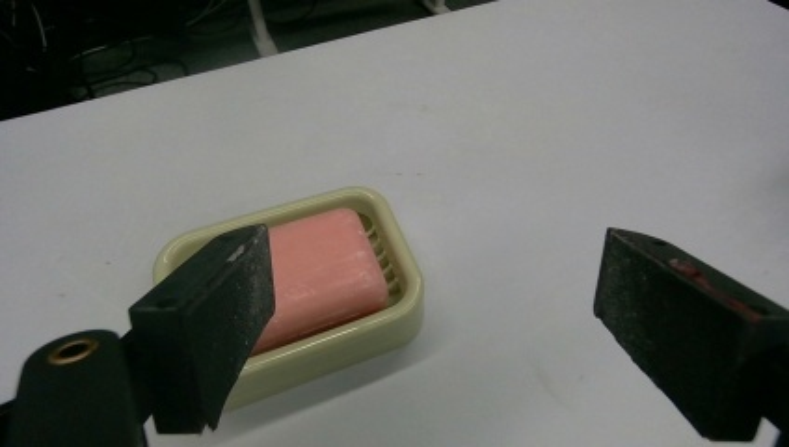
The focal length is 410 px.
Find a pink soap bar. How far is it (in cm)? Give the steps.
Position in the image: (330, 282)
Endpoints: (286, 224), (324, 329)
Size in pixels = √((324 - 286)² + (329 - 224)²) = 112 px
Actual size ≈ 5.3 cm
Depth = focal length · actual size / size in pixels = 410 · 5.3 / 112 = 19.4 cm
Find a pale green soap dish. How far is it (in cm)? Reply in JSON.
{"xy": [278, 369], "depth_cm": 17.7}
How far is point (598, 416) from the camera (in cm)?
19.0
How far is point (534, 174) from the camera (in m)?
0.279
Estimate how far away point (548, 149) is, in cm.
29.3
